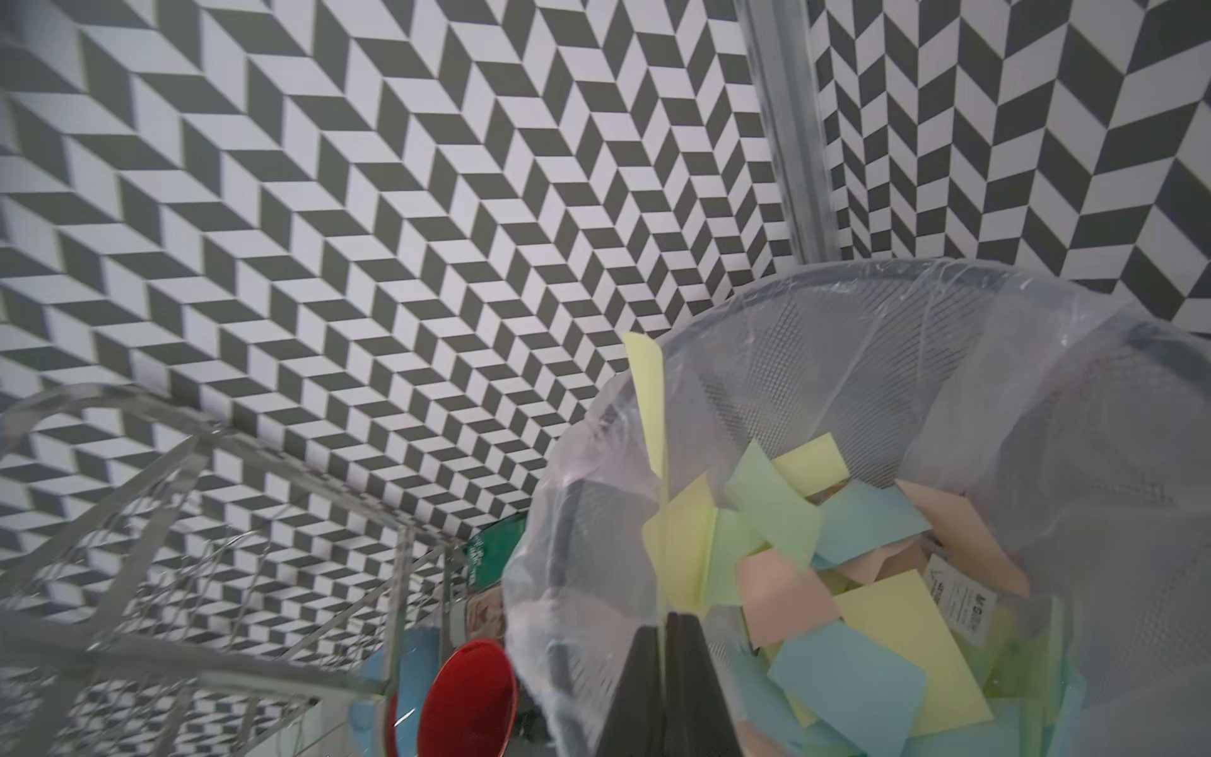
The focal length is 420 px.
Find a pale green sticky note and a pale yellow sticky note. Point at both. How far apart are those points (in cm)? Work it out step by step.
Pale green sticky note: pixel (738, 540), depth ≈ 25.7 cm
Pale yellow sticky note: pixel (809, 466), depth ≈ 28.1 cm
Difference in the image plane ≈ 6.6 cm
Depth difference = 28.1 − 25.7 = 2.4 cm
Distance = √(difference in the image plane² + depth difference²) = √(6.6² + 2.4²) = 7.0 cm
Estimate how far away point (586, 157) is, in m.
0.319
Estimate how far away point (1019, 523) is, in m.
0.209
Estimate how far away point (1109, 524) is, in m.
0.168
